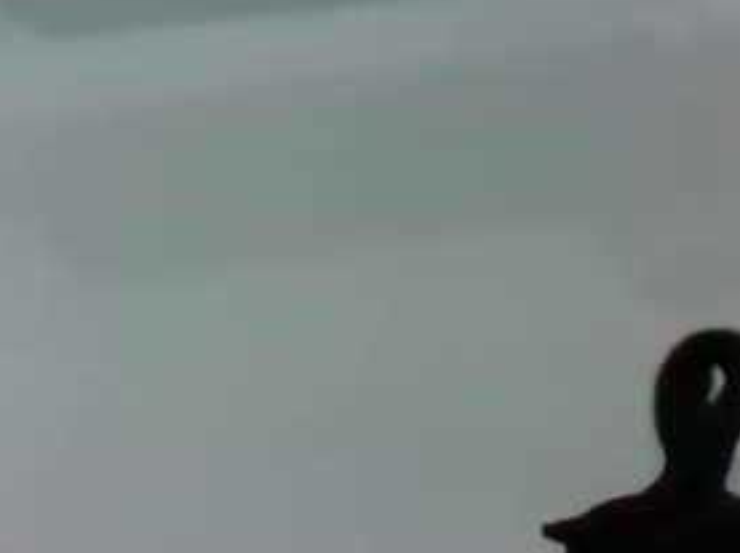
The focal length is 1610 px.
From this vantage point, how far off is the spot at [471, 102]? Roughly is fine. 0.36m
What's the depth to the spot at [506, 273]? Roughly is fine. 0.31m
Which has the larger depth value, the spot at [249, 308] or the spot at [490, 532]? the spot at [249, 308]
